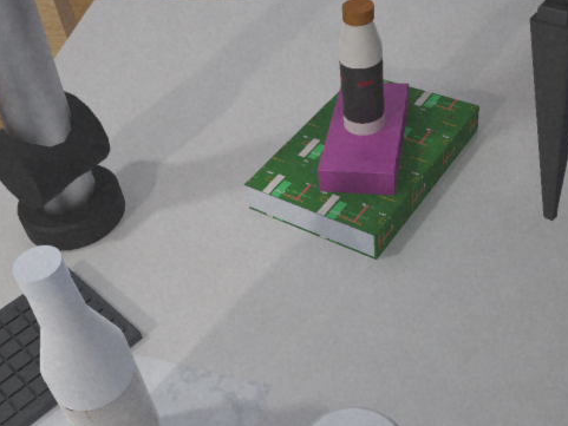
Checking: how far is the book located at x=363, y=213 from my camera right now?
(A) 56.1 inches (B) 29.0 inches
(B)
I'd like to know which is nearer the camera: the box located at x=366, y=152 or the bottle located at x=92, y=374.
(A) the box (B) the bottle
(B)
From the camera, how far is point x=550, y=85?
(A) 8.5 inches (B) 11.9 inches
(B)
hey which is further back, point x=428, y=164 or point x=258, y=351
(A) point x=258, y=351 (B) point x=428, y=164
(B)
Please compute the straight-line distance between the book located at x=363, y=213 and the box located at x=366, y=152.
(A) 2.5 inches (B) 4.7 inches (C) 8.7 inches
(A)
